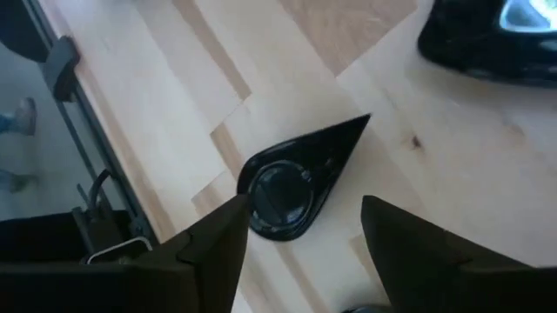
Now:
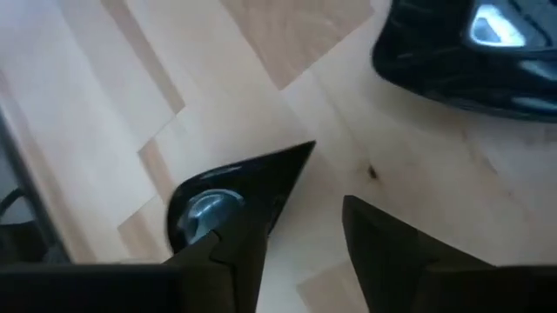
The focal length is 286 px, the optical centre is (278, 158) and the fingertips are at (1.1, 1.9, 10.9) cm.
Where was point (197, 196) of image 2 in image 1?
[265, 166]
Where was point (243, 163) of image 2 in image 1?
[303, 138]
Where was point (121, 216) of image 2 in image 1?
[194, 189]
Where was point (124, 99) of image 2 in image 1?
[197, 90]
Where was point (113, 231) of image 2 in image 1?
[188, 202]
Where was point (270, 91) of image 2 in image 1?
[326, 78]
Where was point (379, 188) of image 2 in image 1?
[422, 155]
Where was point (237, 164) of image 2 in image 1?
[298, 139]
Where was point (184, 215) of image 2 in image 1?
[255, 183]
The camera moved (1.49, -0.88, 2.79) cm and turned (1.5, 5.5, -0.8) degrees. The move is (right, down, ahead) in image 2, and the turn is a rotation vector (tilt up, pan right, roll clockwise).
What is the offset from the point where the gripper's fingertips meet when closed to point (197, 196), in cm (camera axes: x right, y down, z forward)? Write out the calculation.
Match in image 1: (265, 166)
Lens distortion: small
With the camera's turn undone = (265, 166) rotated by (-1.5, -5.5, 0.8) degrees = (237, 173)
Disparity in x = 237 - 197 = 40 px
Pixels from centre = 237 - 278 = -41 px
Depth = (focal length * move right - pixels from centre * move ahead) / disparity = (286 * 1.49 - (-41) * 2.79) / 40 = (426.14 - (-114.39)) / 40 = 540.53 / 40 = 13.5 cm
Right of the camera = (x - centre x) * depth / focal length = (197 - 278) * 13.5 / 286 = -3.8 cm
Down from the camera = (y - centre y) * depth / focal length = (196 - 158) * 13.5 / 286 = 1.8 cm
From the fingertips = (right, down, depth) - fingertips = (-3.8, 1.8, 13.5) - (1.1, 1.9, 10.9) = (-4.9, -0.1, 2.6) cm
Between the fingers? no
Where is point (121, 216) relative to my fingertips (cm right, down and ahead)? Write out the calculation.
Match in image 1: (194, 189)
Lens distortion: small
With the camera's turn undone = (194, 189) rotated by (-1.5, -5.5, 0.8) degrees = (162, 196)
Disparity in x = 162 - 121 = 41 px
Pixels from centre = 162 - 278 = -116 px
Depth = (focal length * move right - pixels from centre * move ahead) / disparity = (286 * 1.49 - (-116) * 2.79) / 41 = (426.14 - (-323.64)) / 41 = 749.78 / 41 = 18.3 cm
Right of the camera: about -10.2 cm
Down from the camera: about 3.7 cm
From the fingertips = (right, down, depth) - fingertips = (-10.2, 3.7, 18.3) - (1.1, 1.9, 10.9) = (-11.3, 1.8, 7.4) cm
Between the fingers? no
